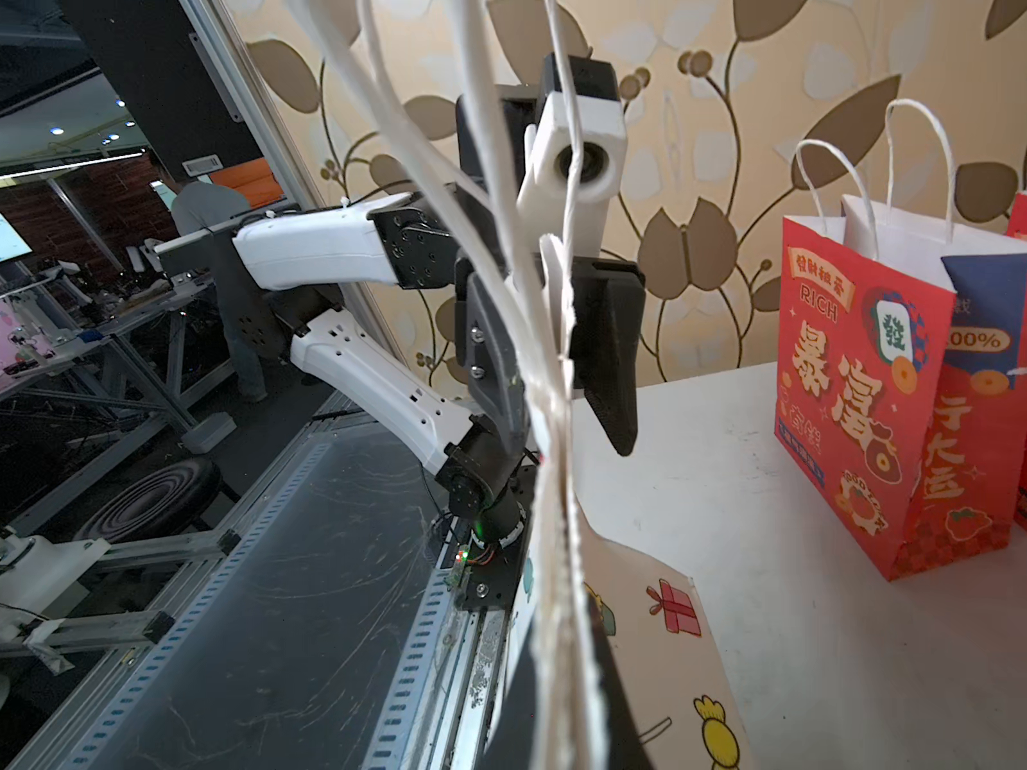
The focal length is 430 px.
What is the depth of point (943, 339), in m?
0.273
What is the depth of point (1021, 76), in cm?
52.6
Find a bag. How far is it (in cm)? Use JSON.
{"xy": [908, 332], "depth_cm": 30.3}
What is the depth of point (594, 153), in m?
0.193
